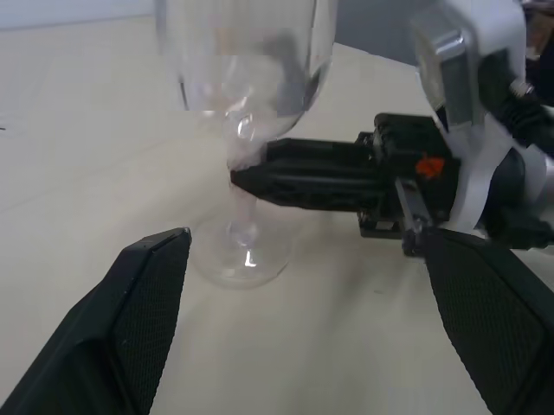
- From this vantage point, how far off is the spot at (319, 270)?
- About 21 centimetres
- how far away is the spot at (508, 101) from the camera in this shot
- About 10 centimetres
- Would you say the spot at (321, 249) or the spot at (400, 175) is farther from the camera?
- The spot at (321, 249)
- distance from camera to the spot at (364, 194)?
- About 15 centimetres
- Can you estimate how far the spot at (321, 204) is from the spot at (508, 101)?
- About 8 centimetres
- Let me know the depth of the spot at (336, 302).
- About 20 centimetres
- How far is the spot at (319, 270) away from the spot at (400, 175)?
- About 9 centimetres
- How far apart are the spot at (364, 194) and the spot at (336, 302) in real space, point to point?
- About 8 centimetres
